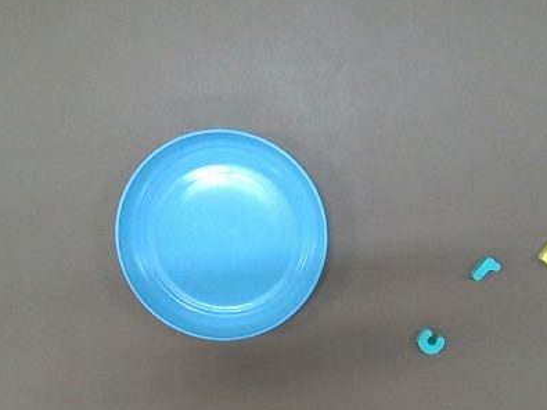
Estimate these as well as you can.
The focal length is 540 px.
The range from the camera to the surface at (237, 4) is 50.6 cm.
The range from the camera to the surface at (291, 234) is 51.0 cm.
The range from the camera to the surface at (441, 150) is 50.7 cm.
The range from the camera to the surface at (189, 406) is 53.2 cm.
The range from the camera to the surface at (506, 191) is 50.7 cm.
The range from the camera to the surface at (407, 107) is 50.5 cm.
